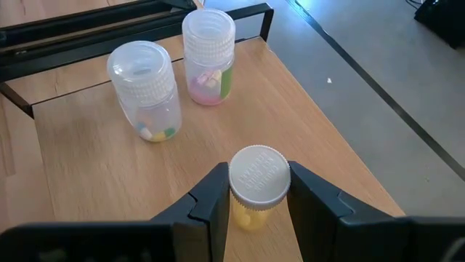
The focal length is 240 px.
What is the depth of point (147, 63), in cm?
12.3
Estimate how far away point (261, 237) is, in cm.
14.2
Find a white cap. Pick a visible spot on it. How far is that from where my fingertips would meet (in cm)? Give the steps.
Where the fingertips would meet: at (260, 170), depth: about 10.9 cm
White cap: at (259, 166), depth: about 9.6 cm
Forward = object depth - fingertip depth = 9.6 - 10.9 = -1.3 cm
Right of the fingertips: about -0.2 cm
Down from the fingertips: about -0.4 cm
Distance = sqrt(forward^2 + right^2 + down^2) = sqrt((-1.3)^2 + (-0.2)^2 + (-0.4)^2) = 1.4 cm
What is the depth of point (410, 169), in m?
1.334
